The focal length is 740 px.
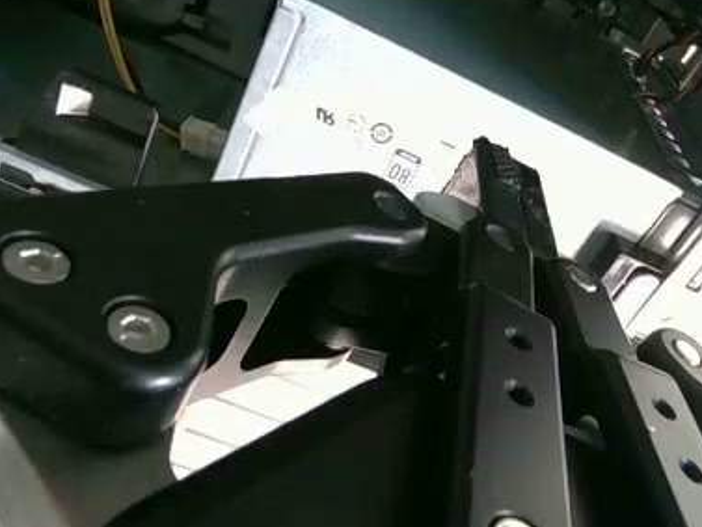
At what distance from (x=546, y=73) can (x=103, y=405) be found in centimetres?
21.2

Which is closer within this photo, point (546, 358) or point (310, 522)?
point (310, 522)

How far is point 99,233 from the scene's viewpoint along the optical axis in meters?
0.085

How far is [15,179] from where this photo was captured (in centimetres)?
23.5

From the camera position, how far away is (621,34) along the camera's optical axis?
327mm

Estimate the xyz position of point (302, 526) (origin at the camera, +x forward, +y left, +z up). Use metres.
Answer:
(0.067, 0.004, -0.023)

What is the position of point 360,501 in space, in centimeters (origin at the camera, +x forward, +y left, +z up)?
(7.2, -0.1, -2.3)

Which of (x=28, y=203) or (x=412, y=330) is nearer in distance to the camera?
(x=28, y=203)

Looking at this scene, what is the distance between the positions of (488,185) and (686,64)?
0.184 metres

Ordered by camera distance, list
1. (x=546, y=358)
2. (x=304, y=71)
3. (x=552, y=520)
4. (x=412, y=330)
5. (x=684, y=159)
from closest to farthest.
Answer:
(x=552, y=520)
(x=546, y=358)
(x=412, y=330)
(x=304, y=71)
(x=684, y=159)

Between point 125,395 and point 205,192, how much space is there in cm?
3.5

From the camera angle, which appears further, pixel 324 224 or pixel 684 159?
pixel 684 159

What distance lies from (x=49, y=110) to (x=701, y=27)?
0.213 m

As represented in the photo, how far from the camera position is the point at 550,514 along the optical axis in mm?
66

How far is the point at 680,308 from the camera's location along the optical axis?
0.221 metres

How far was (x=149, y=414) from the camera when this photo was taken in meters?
0.073

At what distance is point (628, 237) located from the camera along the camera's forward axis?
0.224 m

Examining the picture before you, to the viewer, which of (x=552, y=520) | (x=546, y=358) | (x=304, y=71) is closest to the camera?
(x=552, y=520)

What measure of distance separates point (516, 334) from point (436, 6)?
0.629ft

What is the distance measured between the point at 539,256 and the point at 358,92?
4.12 inches

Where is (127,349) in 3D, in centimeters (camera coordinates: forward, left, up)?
(7.3, 2.1, -0.8)

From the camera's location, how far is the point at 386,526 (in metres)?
0.070

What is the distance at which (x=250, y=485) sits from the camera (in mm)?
70
